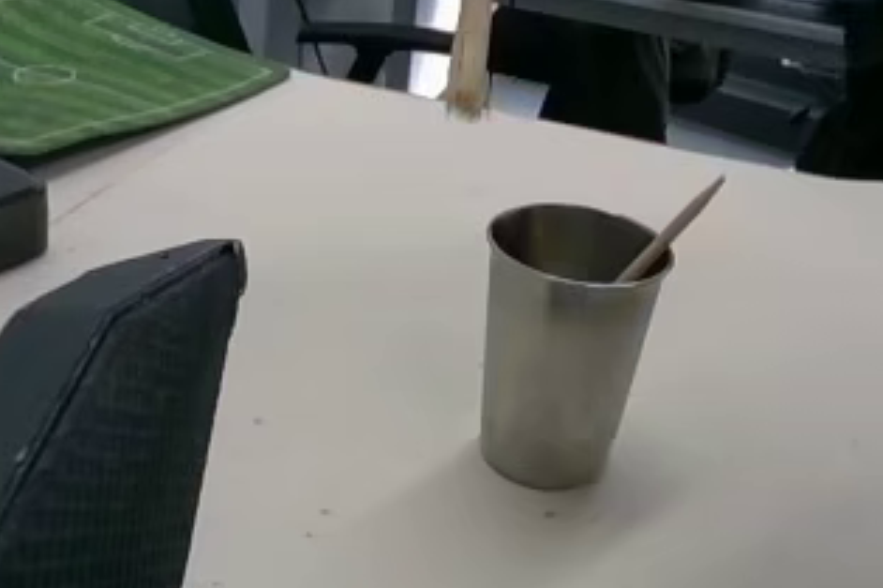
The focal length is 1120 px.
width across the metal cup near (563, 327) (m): 0.051
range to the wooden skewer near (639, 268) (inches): 14.7
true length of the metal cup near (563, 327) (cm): 9.8
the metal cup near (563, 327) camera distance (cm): 36.3
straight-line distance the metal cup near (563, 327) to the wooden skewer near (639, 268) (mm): 33
